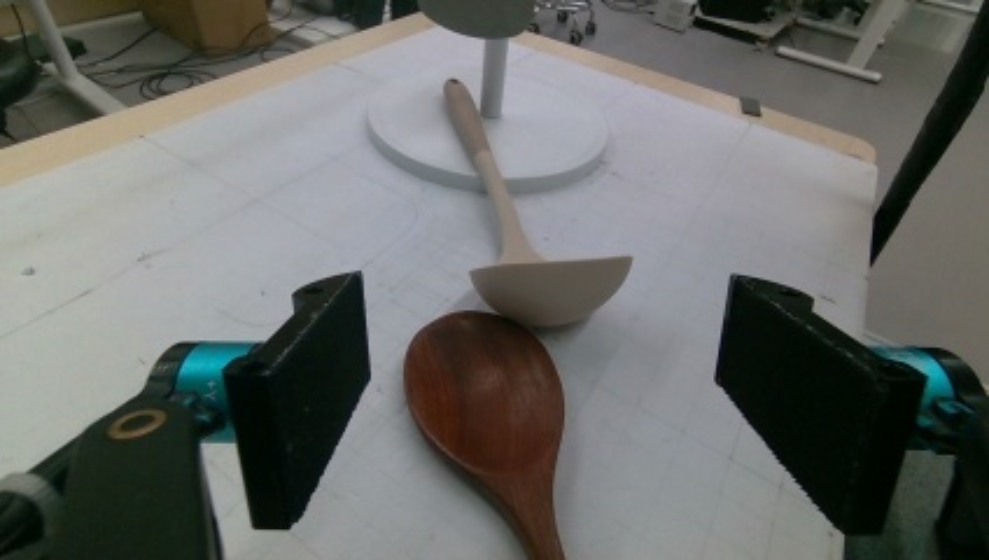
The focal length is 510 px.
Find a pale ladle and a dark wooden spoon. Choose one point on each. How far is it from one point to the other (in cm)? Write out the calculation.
Pale ladle: at (544, 292), depth ≈ 24.6 cm
Dark wooden spoon: at (481, 379), depth ≈ 25.1 cm
Difference across the image ≈ 5.3 cm
Depth difference = 25.1 − 24.6 = 0.5 cm
Straight-line distance = √(difference across the image² + depth difference²) = √(5.3² + 0.5²) = 5.3 cm
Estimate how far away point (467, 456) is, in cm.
21.5
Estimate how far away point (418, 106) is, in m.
0.44
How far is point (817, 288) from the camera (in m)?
0.34
